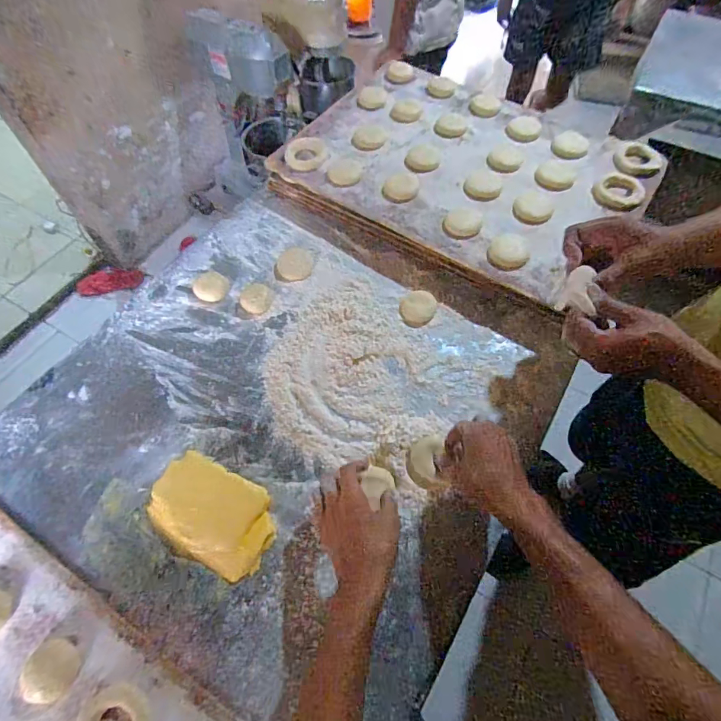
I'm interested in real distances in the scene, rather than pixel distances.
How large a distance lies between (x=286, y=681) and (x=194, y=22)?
2069mm

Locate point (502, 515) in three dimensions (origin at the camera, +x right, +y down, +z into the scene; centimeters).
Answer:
(16.1, 17.6, 48.9)

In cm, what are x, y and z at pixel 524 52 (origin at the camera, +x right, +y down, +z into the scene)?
(71.4, -133.9, 187.8)

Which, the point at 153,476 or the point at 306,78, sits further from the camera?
the point at 306,78

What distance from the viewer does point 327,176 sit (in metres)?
0.765

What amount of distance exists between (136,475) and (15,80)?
1498mm

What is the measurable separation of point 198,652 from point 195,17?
2.026 meters

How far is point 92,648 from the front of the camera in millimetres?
458

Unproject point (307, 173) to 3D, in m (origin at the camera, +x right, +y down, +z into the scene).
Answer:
(-0.095, -0.336, 0.775)

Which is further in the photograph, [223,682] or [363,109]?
[363,109]

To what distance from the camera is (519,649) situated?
0.426 metres

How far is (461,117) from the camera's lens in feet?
2.834

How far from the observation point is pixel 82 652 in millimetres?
457

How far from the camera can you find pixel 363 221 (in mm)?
722

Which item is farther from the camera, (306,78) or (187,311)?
(306,78)

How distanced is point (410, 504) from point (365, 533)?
0.116 meters

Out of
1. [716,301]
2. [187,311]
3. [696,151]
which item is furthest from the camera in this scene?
[696,151]

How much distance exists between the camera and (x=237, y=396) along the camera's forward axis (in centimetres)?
61.0

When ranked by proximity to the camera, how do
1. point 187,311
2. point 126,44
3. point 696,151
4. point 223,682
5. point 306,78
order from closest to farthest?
point 223,682 → point 187,311 → point 696,151 → point 126,44 → point 306,78

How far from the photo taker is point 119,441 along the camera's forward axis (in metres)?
0.572

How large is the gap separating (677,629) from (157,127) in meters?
2.501

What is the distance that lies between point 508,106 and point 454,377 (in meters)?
0.626

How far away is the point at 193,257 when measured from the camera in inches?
29.05
